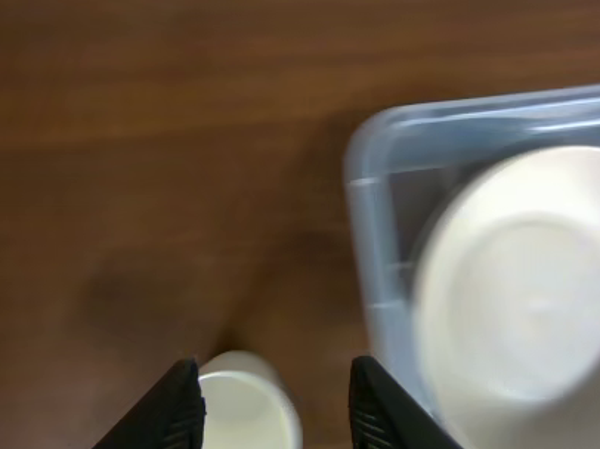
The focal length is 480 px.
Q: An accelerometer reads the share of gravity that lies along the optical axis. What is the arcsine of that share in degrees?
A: 87
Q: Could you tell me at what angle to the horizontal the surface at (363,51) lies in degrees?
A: 0
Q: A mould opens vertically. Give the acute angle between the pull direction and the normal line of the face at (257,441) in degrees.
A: 6
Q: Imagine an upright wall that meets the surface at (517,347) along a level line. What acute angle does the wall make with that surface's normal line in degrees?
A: 5
